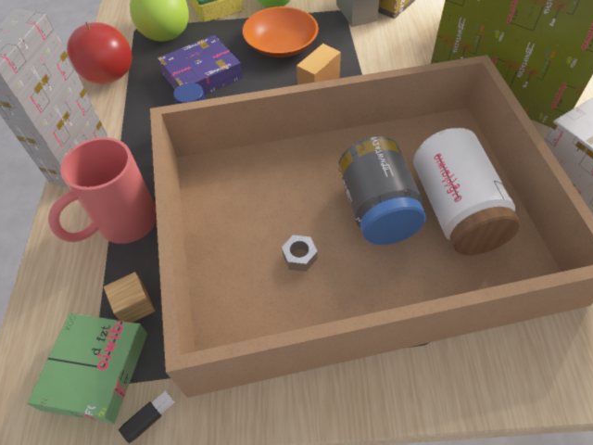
[INFO] distance camera to the cube seen at (129,298): 47.5 centimeters
[INFO] distance from camera to the jar seen at (465,192): 47.9 centimeters
[INFO] measured distance the jar seen at (465,192) to the box seen at (35,89): 43.5 centimeters
[INFO] viewer distance to the spot at (513,19): 55.4 centimeters
[INFO] the spot at (513,19) distance from the cube seen at (129,298): 51.1 centimeters
